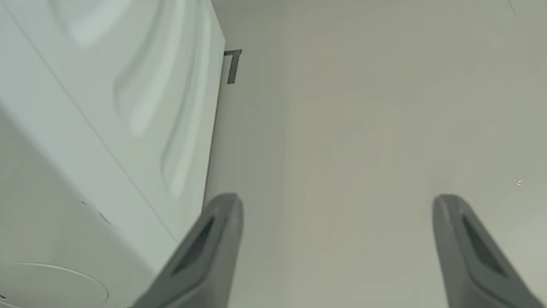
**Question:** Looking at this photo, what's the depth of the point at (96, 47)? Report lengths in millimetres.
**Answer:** 381 mm

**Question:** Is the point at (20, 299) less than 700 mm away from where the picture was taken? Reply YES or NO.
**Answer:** YES

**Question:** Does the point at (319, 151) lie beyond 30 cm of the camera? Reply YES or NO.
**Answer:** YES

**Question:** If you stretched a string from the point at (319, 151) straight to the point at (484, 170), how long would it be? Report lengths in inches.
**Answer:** 7.8 in

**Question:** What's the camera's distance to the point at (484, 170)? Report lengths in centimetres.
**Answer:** 53.5 cm

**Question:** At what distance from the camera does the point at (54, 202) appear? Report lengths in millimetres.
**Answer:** 349 mm

